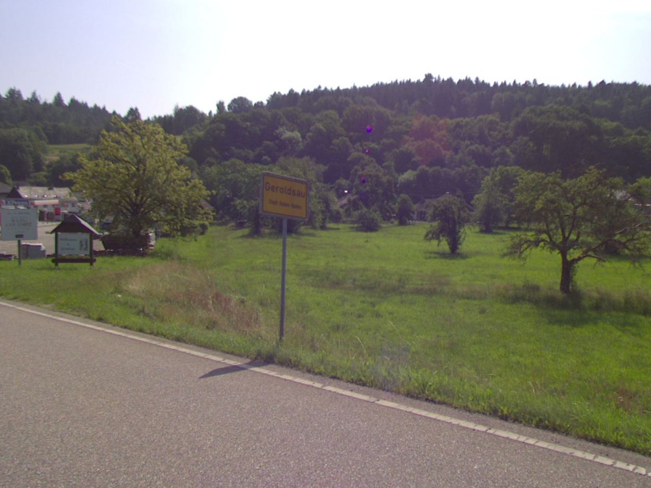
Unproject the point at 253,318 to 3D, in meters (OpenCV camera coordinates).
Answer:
(-2.27, 2.32, 16.79)

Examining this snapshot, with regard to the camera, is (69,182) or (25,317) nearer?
(25,317)

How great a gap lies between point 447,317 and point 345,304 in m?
5.02

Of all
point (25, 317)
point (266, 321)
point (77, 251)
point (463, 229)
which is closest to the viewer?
point (25, 317)

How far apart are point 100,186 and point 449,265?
26879 millimetres

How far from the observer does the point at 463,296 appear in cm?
2689

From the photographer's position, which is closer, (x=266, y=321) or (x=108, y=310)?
(x=108, y=310)

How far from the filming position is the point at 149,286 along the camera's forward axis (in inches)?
608

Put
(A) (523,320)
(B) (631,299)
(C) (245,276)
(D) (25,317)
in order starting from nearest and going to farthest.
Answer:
1. (D) (25,317)
2. (A) (523,320)
3. (B) (631,299)
4. (C) (245,276)

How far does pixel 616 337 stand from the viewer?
18247mm

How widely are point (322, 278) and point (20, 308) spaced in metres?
21.6

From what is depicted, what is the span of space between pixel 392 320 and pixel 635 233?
42.5 feet

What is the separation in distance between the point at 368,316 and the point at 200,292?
8170mm

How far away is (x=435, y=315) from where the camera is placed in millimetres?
22025

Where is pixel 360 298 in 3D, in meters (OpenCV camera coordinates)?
(1.83, 2.69, 26.71)

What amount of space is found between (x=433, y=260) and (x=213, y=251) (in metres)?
21.2

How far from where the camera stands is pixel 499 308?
23.8m

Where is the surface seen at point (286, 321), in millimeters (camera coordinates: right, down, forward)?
(-1491, 2902, 20301)

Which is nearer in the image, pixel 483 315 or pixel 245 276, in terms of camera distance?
pixel 483 315

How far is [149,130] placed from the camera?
42.0 metres

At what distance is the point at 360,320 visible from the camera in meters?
20.6

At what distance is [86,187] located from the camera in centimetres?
3894

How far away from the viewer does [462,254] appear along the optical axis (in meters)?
48.9
